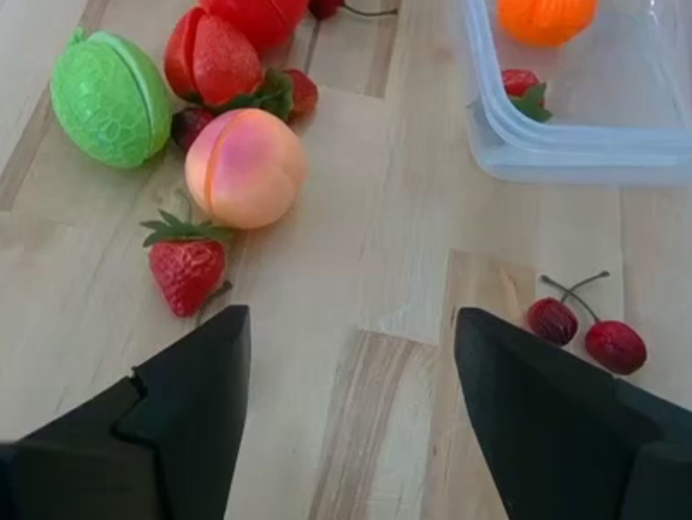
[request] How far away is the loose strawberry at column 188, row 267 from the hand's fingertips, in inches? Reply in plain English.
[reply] The fingertips are 5.3 inches from the loose strawberry at column 188, row 267.
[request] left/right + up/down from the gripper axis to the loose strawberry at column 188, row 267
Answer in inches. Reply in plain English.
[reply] To center the loose strawberry at column 188, row 267 on the tool axis, the gripper moves 2.3 inches to the left and 1.5 inches down.
